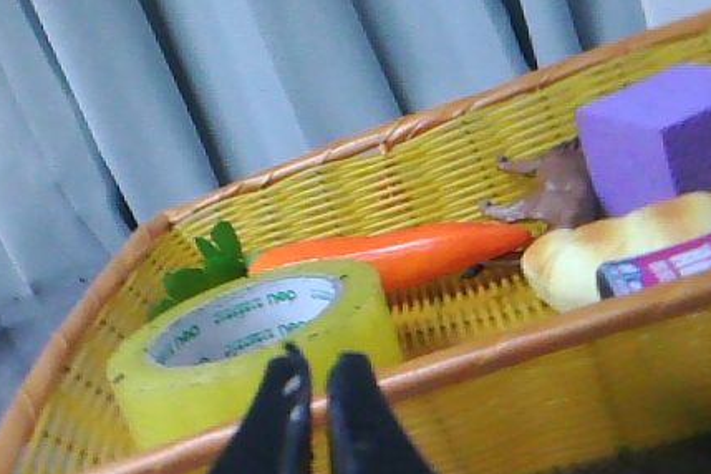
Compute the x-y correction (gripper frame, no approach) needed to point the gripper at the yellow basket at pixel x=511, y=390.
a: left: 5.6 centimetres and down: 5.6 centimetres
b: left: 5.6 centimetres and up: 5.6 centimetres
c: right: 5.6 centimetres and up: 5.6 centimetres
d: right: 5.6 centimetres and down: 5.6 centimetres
d
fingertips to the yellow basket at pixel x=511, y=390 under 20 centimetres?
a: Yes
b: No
a
